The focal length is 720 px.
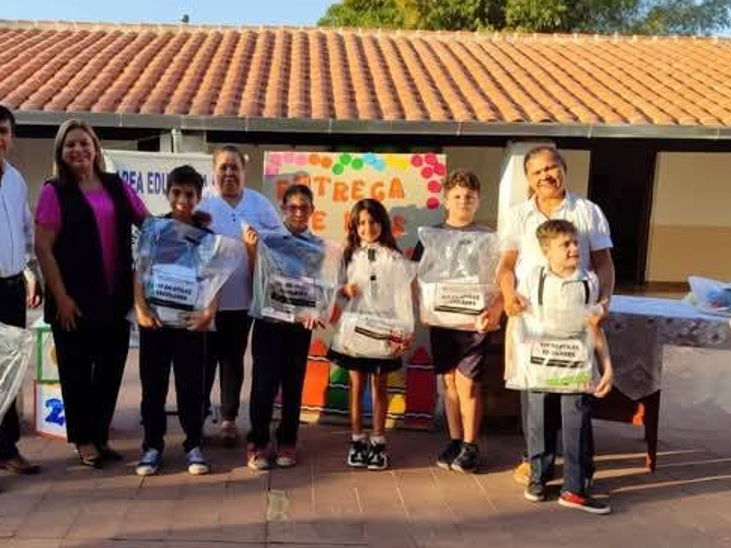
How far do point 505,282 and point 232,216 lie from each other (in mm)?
1485

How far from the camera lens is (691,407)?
5.61 metres

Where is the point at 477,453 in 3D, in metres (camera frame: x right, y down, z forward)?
(0.60, 0.97, 4.00)

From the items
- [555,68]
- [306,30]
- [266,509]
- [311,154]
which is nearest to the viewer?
[266,509]

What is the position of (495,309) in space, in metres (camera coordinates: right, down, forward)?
(0.66, 0.18, 3.81)

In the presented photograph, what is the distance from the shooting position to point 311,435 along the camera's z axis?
4.47 m

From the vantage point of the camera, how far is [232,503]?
11.1 feet

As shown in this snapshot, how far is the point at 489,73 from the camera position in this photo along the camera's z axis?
11373 millimetres

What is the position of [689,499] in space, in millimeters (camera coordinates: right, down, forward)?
(1632, 1143, 3850)

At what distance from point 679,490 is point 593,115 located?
6.40m

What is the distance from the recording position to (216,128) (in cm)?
876

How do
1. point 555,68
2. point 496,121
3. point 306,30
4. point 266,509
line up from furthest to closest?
point 306,30 → point 555,68 → point 496,121 → point 266,509

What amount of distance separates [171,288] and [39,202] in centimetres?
77

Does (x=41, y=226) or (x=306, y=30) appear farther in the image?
(x=306, y=30)

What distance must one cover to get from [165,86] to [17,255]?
22.4 ft

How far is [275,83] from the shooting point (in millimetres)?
10316

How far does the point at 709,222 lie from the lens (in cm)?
1227

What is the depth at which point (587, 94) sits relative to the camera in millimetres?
10371

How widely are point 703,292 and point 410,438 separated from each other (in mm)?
1870

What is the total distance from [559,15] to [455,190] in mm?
18613

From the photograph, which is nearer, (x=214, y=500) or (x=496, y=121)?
(x=214, y=500)

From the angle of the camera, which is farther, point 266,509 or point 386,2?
point 386,2

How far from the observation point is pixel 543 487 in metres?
3.68
